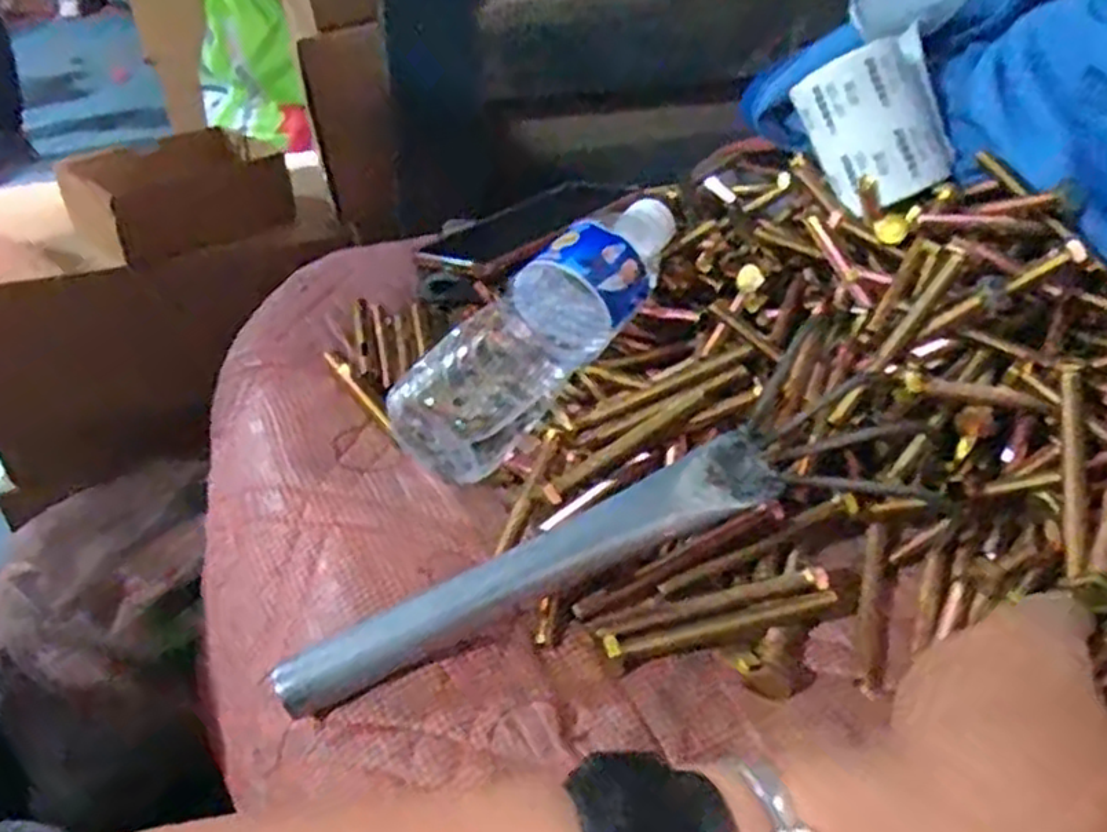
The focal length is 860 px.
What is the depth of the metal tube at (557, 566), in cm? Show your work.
Edge pixels: (275, 689), (764, 458)
Actual size ≈ 22.2 cm
Size in pixels = √((764 − 275)² + (689 − 458)²) = 541 px
Depth = focal length × actual size / size in pixels = 860 × 22.2 / 541 = 35.3 cm
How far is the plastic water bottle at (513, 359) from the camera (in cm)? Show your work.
Edge pixels: (411, 457), (666, 204)
Actual size ≈ 20.0 cm
Size in pixels = √((666 − 411)² + (457 − 204)²) = 359 px
Depth = focal length × actual size / size in pixels = 860 × 20.0 / 359 = 47.9 cm
